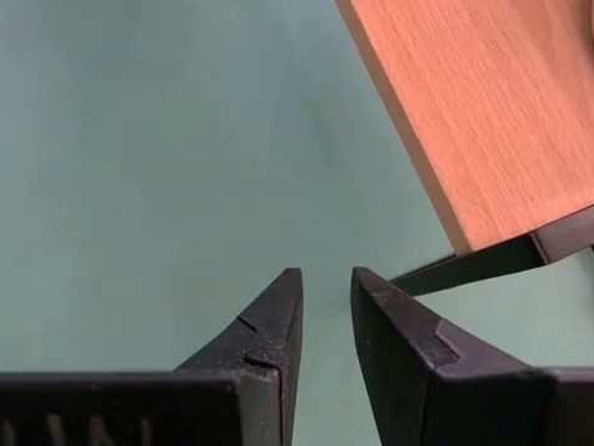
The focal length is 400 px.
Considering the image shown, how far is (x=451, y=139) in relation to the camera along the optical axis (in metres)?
0.167

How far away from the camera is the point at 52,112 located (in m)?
0.299

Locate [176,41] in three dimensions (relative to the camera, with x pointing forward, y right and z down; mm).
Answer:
(330, -100, -150)

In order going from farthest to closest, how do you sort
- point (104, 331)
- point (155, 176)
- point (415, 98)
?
point (155, 176) → point (104, 331) → point (415, 98)

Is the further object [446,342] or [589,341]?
[589,341]

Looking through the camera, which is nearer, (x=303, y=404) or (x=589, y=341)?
(x=303, y=404)

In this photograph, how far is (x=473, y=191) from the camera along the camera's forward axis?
0.528 ft

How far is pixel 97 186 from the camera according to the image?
29.1 centimetres

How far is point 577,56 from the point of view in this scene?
0.188m

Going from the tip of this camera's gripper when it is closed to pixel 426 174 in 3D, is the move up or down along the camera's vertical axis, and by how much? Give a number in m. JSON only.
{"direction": "up", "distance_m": 0.039}

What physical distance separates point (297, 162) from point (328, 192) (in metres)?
0.034

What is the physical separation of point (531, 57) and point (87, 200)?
287 mm

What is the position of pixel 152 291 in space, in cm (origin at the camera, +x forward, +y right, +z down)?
(27.9, -10.1, 4.8)

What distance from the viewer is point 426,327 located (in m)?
0.072

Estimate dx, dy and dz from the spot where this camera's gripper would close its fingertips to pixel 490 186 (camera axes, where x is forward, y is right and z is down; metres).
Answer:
(0.054, 0.068, -0.034)

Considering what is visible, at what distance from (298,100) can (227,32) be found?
3.36 inches

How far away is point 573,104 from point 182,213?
0.244 metres

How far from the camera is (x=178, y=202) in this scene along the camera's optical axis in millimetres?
297

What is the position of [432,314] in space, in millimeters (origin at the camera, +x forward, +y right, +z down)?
(77, 26, 18)

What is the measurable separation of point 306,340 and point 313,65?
0.227 meters

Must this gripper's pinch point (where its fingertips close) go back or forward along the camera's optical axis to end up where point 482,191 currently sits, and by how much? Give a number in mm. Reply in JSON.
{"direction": "forward", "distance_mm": 53}

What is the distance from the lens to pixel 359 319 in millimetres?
96

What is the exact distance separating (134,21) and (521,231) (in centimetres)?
32.8

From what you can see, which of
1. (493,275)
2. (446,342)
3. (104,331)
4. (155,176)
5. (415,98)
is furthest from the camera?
(155,176)

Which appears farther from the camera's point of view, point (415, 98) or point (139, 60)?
point (139, 60)

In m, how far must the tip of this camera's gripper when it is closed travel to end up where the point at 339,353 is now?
0.195

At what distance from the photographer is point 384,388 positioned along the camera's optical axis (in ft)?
0.268
